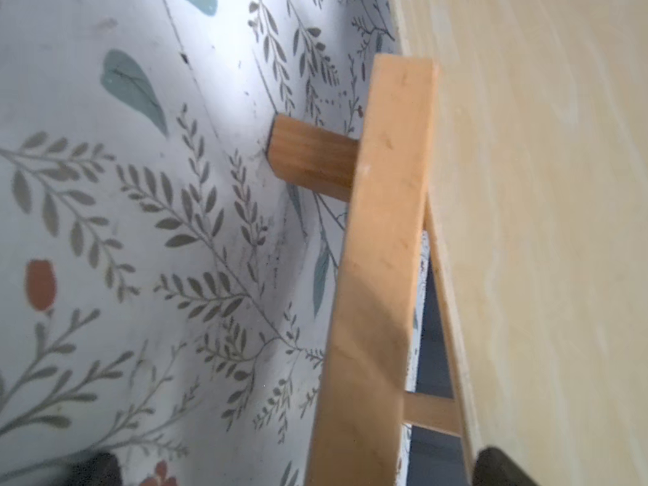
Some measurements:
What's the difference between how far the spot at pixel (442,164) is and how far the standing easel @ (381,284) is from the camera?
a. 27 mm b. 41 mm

a. 27 mm

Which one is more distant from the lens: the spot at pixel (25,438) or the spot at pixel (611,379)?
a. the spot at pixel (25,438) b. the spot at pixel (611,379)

b. the spot at pixel (611,379)

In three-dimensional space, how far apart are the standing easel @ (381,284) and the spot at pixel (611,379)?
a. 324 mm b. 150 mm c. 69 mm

c. 69 mm

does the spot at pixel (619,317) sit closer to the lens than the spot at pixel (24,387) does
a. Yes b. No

b. No

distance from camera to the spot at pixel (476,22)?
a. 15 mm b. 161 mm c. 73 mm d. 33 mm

b. 161 mm

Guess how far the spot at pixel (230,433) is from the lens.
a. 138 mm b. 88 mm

a. 138 mm

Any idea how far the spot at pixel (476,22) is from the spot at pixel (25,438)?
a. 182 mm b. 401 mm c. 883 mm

a. 182 mm

